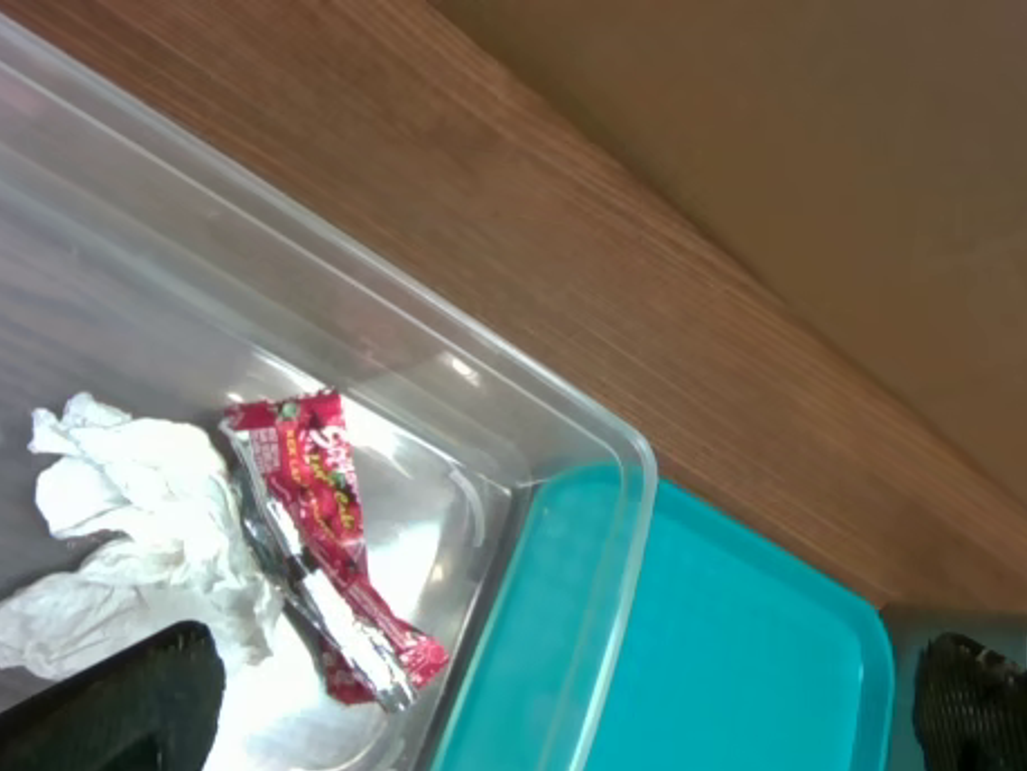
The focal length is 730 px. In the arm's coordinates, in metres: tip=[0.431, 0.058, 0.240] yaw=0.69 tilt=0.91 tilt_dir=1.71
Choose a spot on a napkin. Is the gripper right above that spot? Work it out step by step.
Napkin: at (119, 527)
Spot straight below the gripper: (235, 627)
Error right in the image ≈ -0.044 m
Error up in the image ≈ 0.035 m
Image right, in the arm's axes = (cos(yaw), sin(yaw)) = (cos(0.69), sin(0.69)) = (0.771, 0.637)
Image up, in the arm's axes = (-sin(yaw), cos(yaw)) = (-0.637, 0.771)
Move = error right · image right + error up · image up = -0.044 · (0.771, 0.637) + 0.035 · (-0.637, 0.771) = (-0.056, -0.001) m
New position = tip + move = (0.431, 0.058) + (-0.056, -0.001) = (0.375, 0.057) m
Distance to move = √((-0.056)² + (-0.001)²) = 0.056 m
Lined up (within 0.02 m)? 0.056 ≥ 0.02, so no
